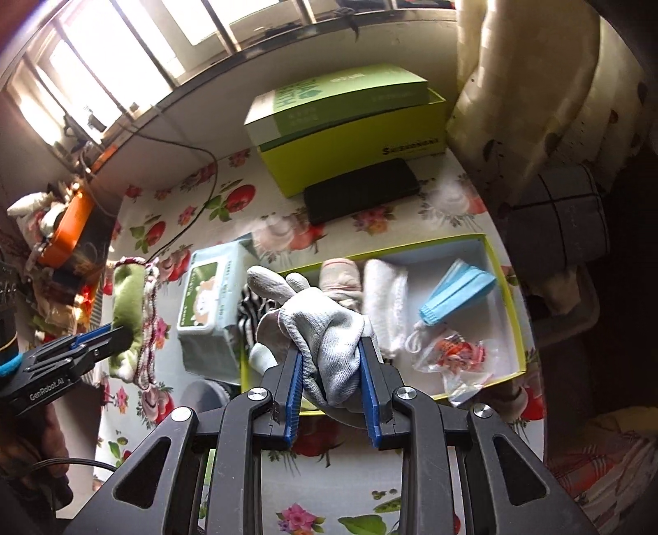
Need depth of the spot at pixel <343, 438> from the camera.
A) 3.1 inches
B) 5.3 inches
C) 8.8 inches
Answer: C
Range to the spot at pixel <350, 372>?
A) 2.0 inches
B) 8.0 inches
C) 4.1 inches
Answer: C
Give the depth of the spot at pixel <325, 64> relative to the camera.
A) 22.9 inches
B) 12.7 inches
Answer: B
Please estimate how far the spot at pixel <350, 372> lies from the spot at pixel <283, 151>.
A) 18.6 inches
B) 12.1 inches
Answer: B
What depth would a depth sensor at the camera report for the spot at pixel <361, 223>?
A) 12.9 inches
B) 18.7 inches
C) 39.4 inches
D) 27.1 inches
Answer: A
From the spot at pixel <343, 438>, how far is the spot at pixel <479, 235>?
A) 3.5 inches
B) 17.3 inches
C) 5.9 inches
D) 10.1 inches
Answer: D
